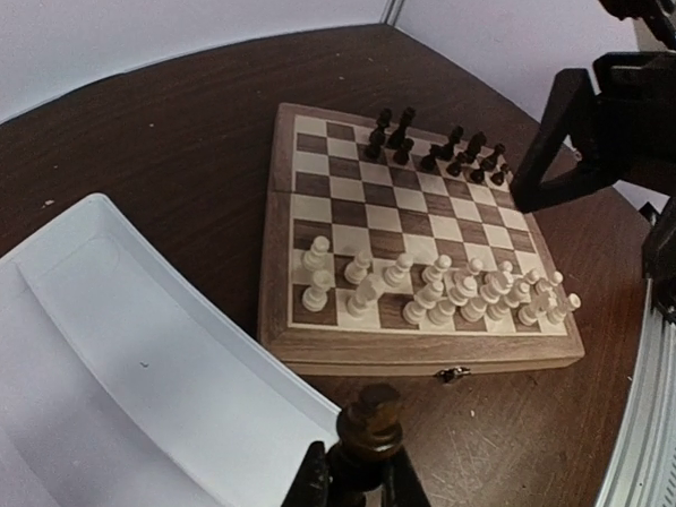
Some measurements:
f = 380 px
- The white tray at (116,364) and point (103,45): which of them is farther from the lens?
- Point (103,45).
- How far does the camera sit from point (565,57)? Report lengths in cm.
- Approximately 58.5 centimetres.
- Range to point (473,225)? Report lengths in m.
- Approximately 0.351 metres.
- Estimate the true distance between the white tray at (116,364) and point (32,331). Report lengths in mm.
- Approximately 73 millimetres.
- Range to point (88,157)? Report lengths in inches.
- Approximately 12.4 inches.
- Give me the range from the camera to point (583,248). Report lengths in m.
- Approximately 0.431 metres.
